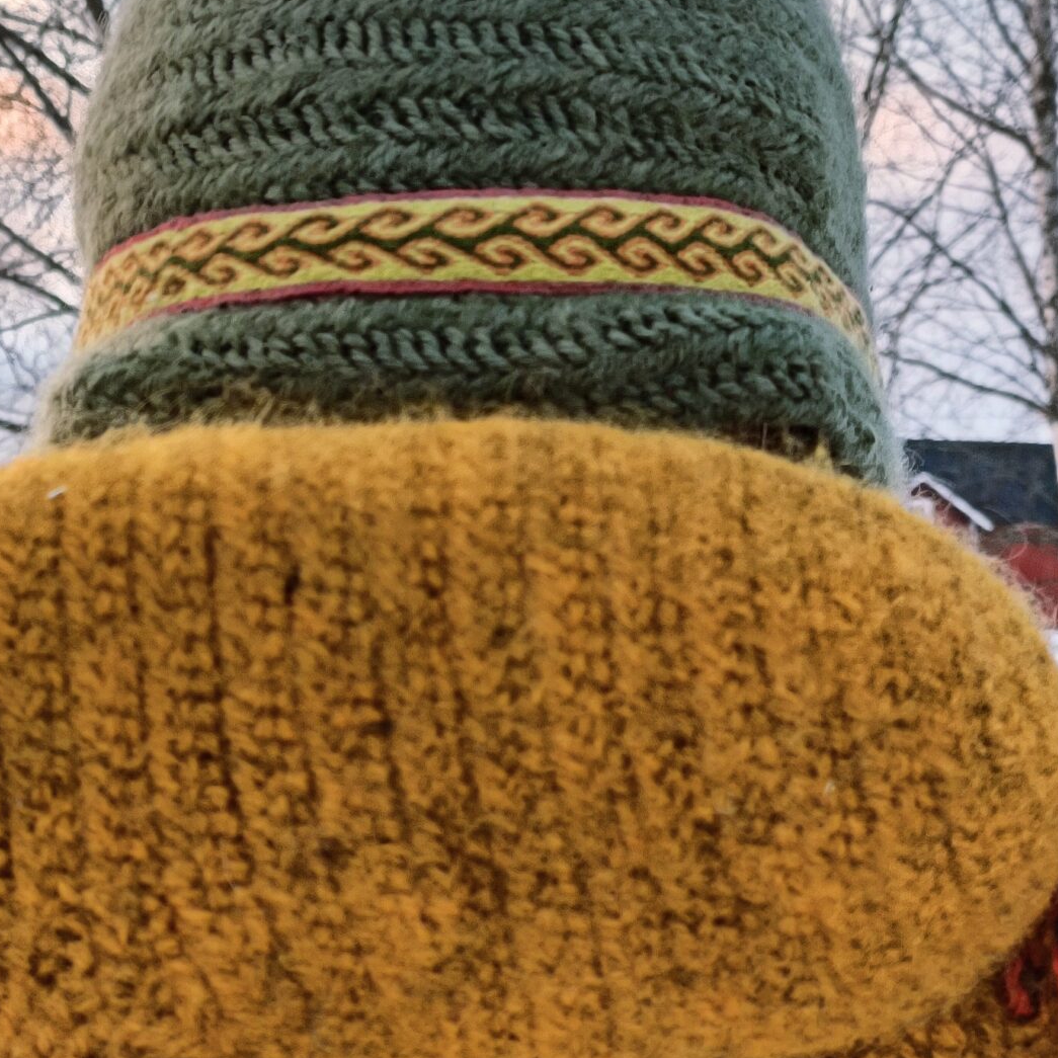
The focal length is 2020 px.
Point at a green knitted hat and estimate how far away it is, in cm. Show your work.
Position in the image: (480, 123)
Edges: (91, 106), (853, 138)
Apparent size = sqrt((853 - 91)^2 + (138 - 106)^2) = 763 px
Real size: about 18.6 cm
Depth = focal length * real size / apparent size = 2020 * 18.6 / 763 = 49.2 cm
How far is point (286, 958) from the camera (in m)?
0.390
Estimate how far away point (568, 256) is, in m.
0.468
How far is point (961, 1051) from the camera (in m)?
0.435
